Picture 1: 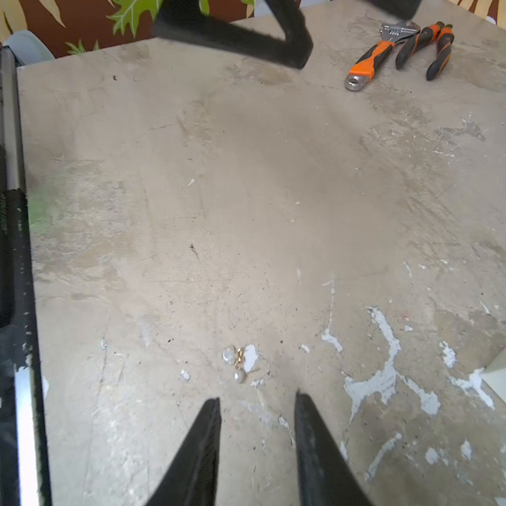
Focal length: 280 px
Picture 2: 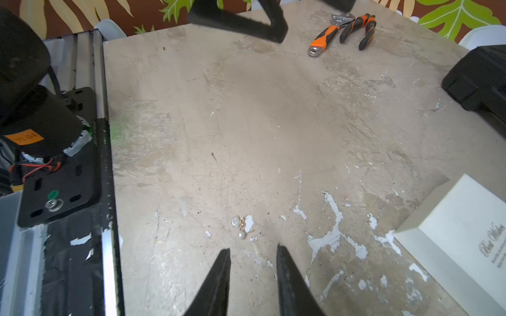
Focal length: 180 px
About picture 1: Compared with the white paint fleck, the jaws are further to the left in the image.
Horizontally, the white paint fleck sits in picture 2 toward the right.
